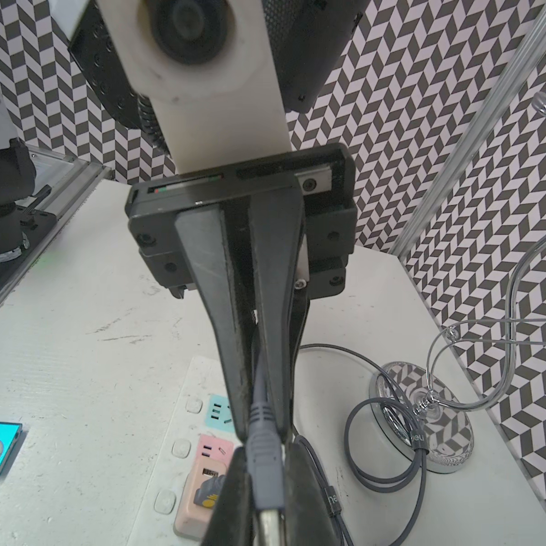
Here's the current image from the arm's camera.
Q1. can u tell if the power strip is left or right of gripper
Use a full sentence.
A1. To grasp the power strip, the jaws have to slide left.

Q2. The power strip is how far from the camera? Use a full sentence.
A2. The camera is separated from the power strip by 33.8 centimeters.

